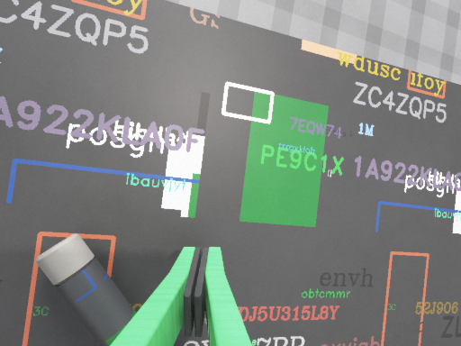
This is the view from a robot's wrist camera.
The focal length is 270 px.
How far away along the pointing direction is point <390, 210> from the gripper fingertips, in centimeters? 4.4 cm
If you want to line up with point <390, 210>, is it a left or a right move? right
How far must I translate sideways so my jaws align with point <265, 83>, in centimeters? 2.7 cm to the right
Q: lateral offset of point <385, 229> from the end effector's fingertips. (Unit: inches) 3.7 in to the right
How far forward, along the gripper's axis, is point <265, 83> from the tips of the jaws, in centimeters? 4.0 cm
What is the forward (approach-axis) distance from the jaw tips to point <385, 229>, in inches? 1.6 in
